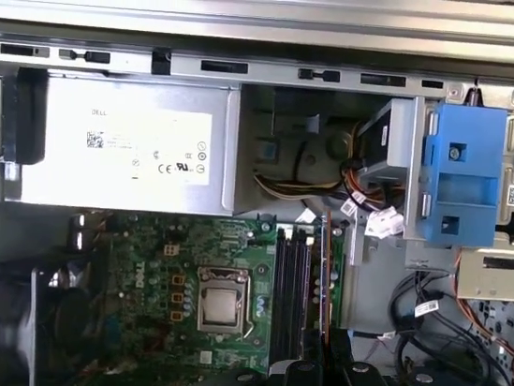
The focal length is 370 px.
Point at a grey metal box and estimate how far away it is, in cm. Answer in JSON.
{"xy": [133, 144], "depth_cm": 22.2}
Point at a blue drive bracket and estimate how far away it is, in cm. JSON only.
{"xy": [462, 159], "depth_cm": 22.0}
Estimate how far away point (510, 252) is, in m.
0.231
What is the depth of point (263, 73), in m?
0.213
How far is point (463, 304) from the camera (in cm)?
35.1
